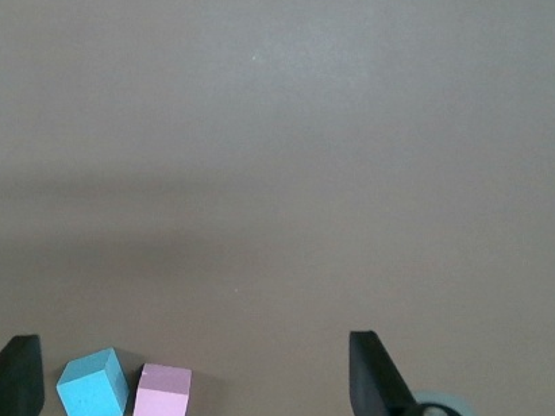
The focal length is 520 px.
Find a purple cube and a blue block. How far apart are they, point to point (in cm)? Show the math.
Purple cube: pixel (164, 386), depth ≈ 60.4 cm
Blue block: pixel (91, 386), depth ≈ 59.0 cm
Gap in the image plane ≈ 8.1 cm
Depth gap = 60.4 − 59.0 = 1.4 cm
Total distance = √(gap in the image plane² + depth gap²) = √(8.1² + 1.4²) = 8.2 cm
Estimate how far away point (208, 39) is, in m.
0.613
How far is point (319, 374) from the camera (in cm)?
65.5
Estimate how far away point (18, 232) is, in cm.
63.0
